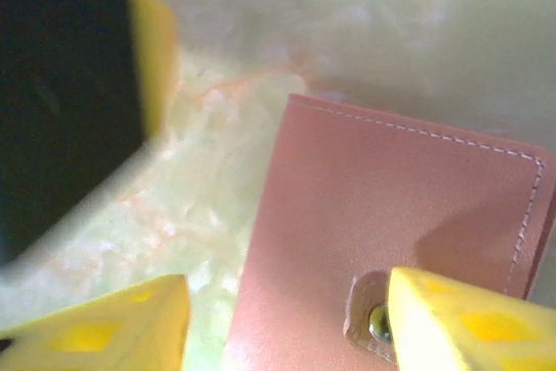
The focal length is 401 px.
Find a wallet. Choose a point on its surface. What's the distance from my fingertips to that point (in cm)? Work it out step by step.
Where the fingertips would meet: pixel (288, 290), depth ≈ 9.3 cm
Wallet: pixel (401, 194), depth ≈ 10.7 cm
Ahead = object depth - fingertip depth = 10.7 - 9.3 = 1.4 cm
Right of the fingertips ≈ 3.1 cm
Down from the fingertips ≈ -2.0 cm
Distance = √(ahead² + right² + down²) = √(1.4² + 3.1² + (-2.0)²) = 3.9 cm
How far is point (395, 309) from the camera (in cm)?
8.8
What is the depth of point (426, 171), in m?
0.10
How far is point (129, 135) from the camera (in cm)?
8.2
